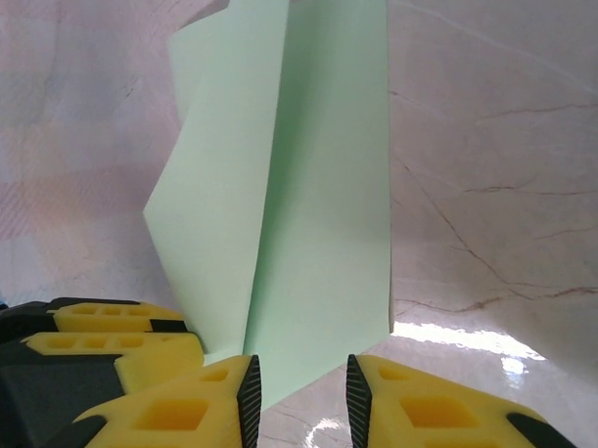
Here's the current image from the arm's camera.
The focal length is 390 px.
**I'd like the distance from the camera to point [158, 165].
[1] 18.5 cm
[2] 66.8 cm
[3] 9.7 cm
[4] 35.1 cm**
1

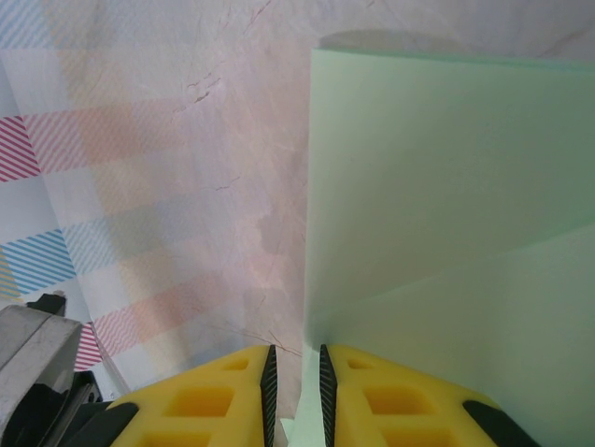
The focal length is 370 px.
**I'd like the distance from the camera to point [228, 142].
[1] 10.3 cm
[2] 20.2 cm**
1

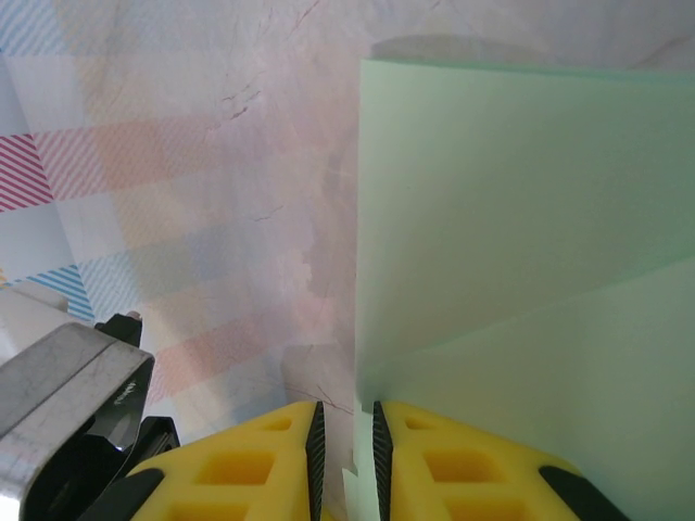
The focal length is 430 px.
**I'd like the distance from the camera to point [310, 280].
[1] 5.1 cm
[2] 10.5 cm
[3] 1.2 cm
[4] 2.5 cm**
2

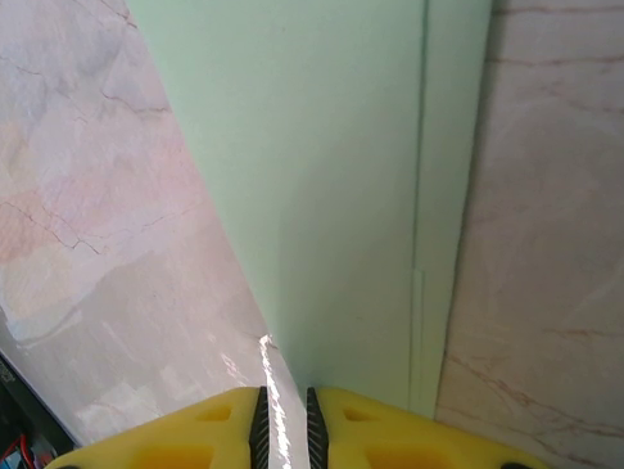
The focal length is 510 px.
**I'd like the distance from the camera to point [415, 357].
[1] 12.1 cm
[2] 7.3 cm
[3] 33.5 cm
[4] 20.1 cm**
2

